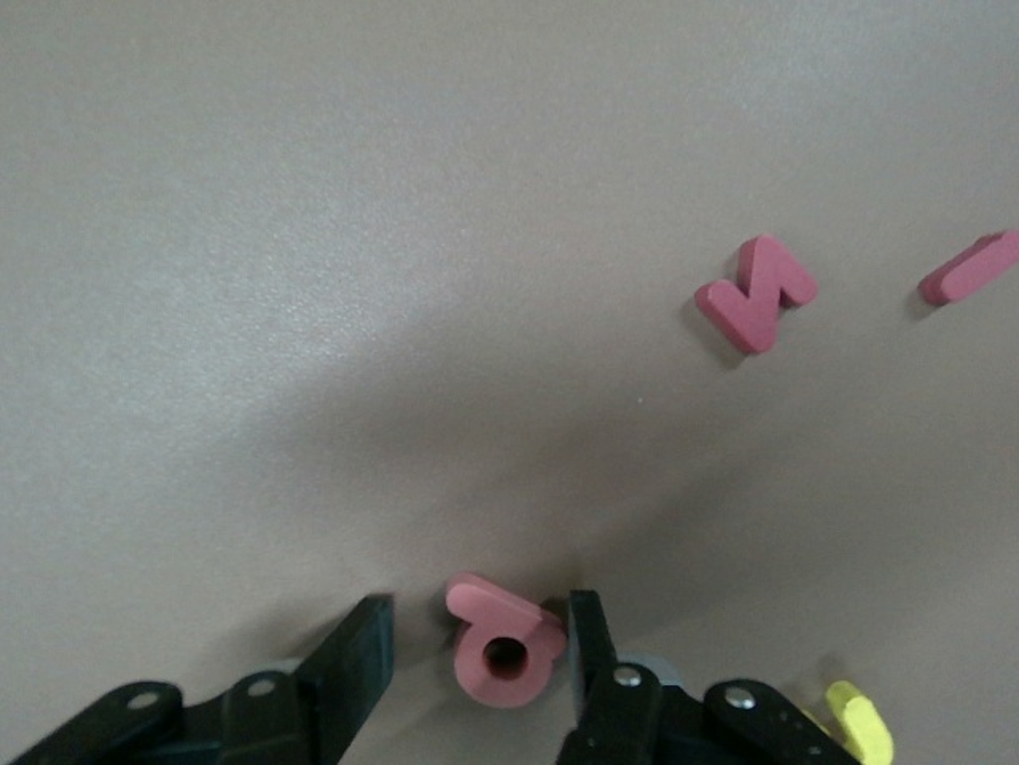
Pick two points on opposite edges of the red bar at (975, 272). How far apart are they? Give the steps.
Actual size ≈ 1.1 cm
Edges: (961, 251), (984, 284)
Size in pixels = sqrt((984 - 961)^2 + (284 - 251)^2) = 40 px
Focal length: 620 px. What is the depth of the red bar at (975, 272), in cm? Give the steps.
Depth = focal length * actual size / size in pixels = 620 * 1.1 / 40 = 17.1 cm
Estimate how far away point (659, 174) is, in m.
0.160
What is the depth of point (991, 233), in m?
0.173
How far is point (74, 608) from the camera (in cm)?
14.5
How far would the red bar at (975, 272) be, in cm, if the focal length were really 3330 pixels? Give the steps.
Depth = focal length * actual size / size in pixels = 3330 * 1.1 / 40 = 91.6 cm
